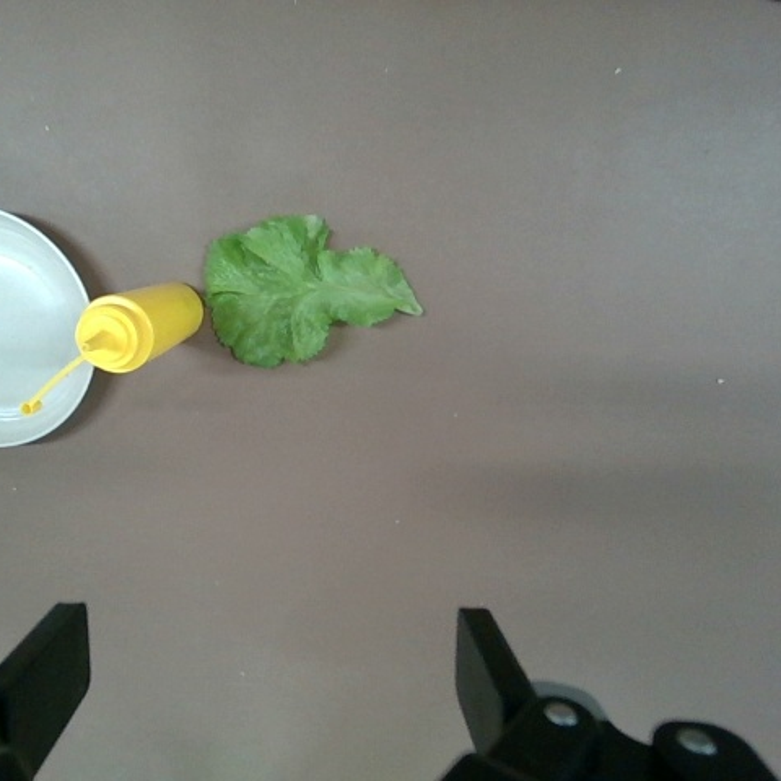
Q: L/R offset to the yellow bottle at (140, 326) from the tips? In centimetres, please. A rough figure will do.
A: Maybe 10cm left.
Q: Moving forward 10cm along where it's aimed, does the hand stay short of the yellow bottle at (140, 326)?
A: yes
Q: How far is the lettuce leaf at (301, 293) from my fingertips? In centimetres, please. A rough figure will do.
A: My estimate: 36cm.
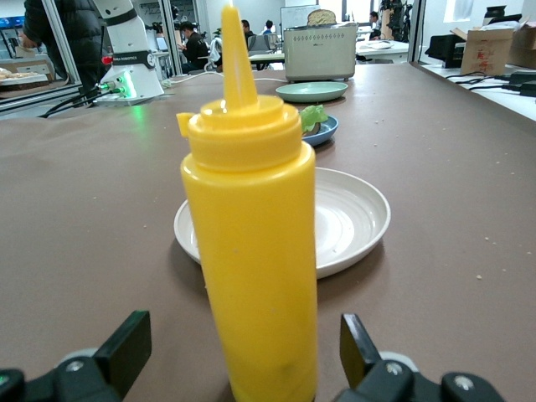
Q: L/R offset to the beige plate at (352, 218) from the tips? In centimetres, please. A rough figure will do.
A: Maybe 9cm right.
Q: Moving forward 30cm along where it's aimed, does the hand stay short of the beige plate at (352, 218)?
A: no
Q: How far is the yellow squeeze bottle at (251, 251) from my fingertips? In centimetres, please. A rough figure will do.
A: My estimate: 7cm.
